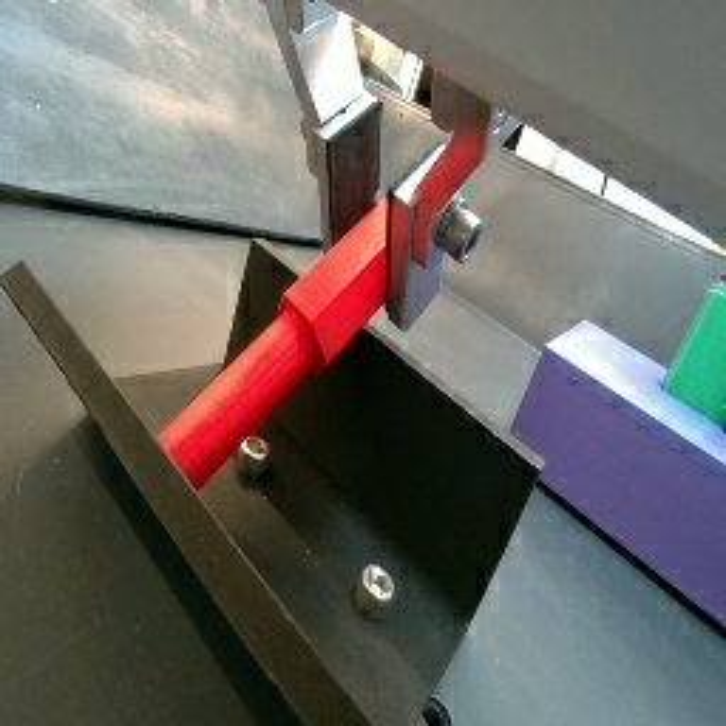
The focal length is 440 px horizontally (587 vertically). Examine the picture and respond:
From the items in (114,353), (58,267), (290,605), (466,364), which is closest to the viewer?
(290,605)

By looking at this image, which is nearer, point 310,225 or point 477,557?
point 477,557

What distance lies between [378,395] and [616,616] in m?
0.13

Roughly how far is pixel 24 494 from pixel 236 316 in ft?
0.28

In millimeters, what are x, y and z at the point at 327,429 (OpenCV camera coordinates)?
(-10, 18, 155)

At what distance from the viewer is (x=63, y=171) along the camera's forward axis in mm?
252

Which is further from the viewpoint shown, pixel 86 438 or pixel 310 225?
pixel 310 225

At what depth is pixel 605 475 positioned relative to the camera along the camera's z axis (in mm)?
219

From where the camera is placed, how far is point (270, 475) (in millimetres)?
143

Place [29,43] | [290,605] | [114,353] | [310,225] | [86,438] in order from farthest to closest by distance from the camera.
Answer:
[310,225] > [29,43] > [114,353] > [86,438] > [290,605]

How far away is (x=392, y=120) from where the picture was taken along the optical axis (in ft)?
2.00

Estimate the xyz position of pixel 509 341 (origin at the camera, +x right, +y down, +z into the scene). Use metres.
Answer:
(0.170, -0.017, 0.488)

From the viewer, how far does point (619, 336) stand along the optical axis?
0.48 meters

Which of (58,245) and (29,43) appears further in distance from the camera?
(29,43)

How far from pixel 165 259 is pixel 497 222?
408 millimetres

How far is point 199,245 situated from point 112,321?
129mm

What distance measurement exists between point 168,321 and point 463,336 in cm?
28.7

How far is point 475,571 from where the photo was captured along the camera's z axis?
0.13 meters

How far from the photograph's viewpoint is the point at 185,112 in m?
0.34

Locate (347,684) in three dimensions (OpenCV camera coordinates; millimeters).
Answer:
(-2, 55, 100)

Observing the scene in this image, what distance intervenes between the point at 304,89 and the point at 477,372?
0.27 metres

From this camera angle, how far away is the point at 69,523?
0.11 metres

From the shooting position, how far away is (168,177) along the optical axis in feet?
1.02
